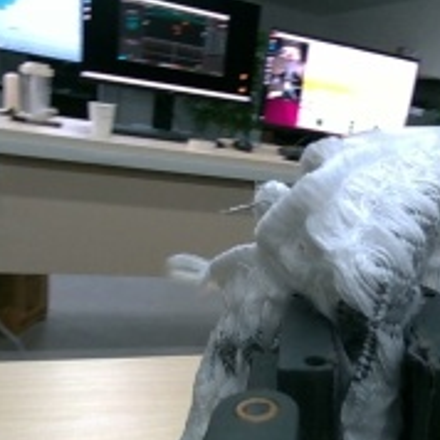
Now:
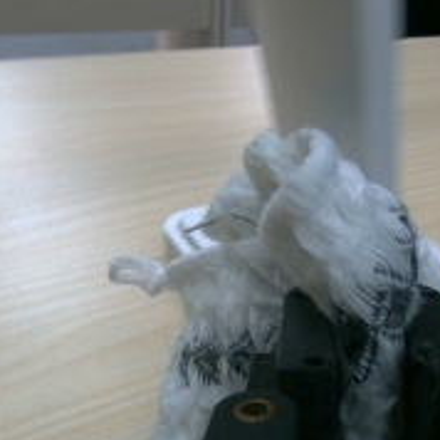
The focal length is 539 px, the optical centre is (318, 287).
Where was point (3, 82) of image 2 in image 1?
[179, 377]
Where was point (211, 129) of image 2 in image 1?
hidden
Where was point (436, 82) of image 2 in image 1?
out of view
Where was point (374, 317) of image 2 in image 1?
moved
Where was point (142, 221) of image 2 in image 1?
out of view
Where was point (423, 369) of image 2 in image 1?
on the gripper
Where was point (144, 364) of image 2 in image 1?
out of view
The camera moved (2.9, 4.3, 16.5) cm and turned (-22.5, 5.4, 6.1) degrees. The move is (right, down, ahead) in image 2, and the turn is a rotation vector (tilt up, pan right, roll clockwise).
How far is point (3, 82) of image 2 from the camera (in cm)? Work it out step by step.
In image 1: (179, 377)
Lens distortion: small
Corrected for the turn = (179, 377) rotated by (22.5, -5.4, -6.1) degrees = (121, 180)
Disparity in x = 121 - 3 = 118 px
Pixels from centre = 121 - 318 = -197 px
Depth = (focal length × move right - pixels from centre × move ahead) / disparity = (539 × 2.9 - (-197) × 16.5) / 118 = (1563.1 - (-3250.5)) / 118 = 4813.6 / 118 = 40.8 cm
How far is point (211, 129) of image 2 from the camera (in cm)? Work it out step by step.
In image 1: hidden, so can't triangulate
Depth by eye ≈ 38.3 cm
